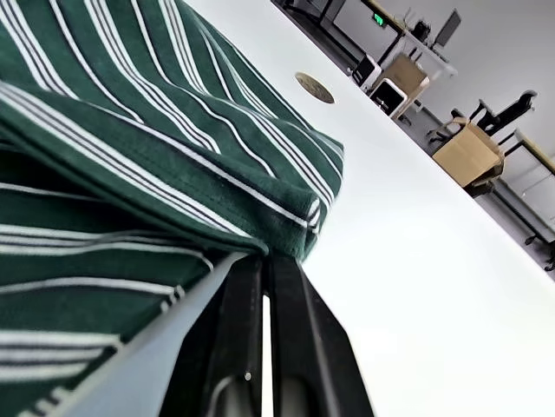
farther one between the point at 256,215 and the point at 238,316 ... The point at 256,215
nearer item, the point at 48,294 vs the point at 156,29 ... The point at 48,294
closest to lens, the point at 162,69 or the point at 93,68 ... The point at 93,68
